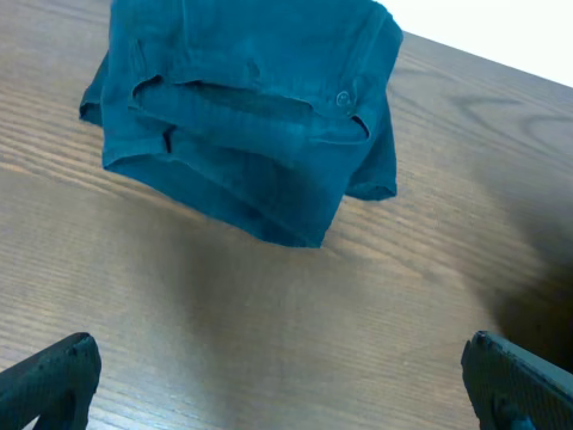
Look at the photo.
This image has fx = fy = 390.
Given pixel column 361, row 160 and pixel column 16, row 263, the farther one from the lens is pixel column 361, row 160.
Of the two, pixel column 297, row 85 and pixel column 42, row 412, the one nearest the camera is pixel column 42, row 412.
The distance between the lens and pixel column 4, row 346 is 290 millimeters.
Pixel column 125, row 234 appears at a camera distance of 343 millimeters.
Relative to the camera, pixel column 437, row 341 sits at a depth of 363 millimeters.
